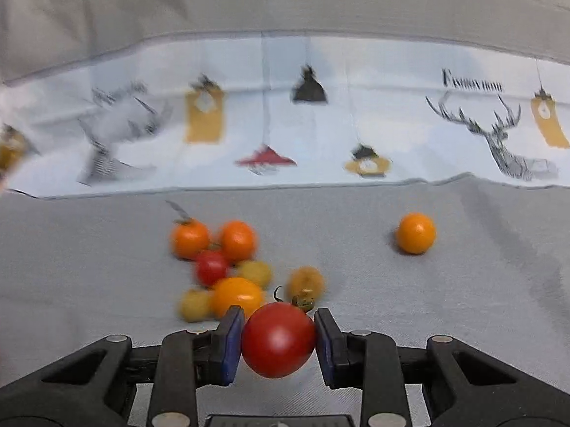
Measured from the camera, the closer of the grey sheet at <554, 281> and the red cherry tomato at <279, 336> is the red cherry tomato.
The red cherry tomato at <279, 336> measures 28 mm across.
